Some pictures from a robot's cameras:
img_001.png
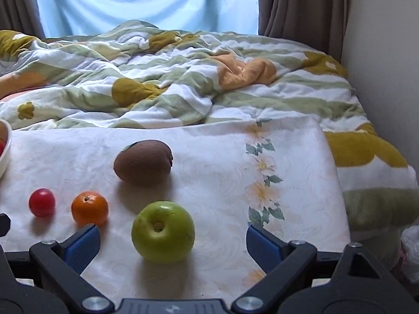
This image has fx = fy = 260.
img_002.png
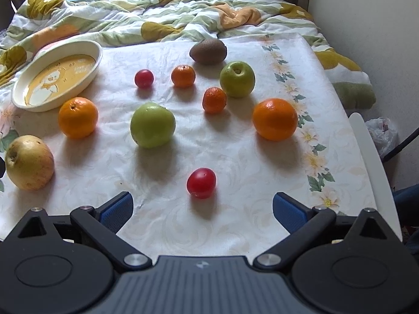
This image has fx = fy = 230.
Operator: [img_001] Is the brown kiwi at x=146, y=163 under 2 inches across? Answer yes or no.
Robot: no
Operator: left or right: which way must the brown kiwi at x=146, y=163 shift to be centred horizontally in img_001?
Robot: right
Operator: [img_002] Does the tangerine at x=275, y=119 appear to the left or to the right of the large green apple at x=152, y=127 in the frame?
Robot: right
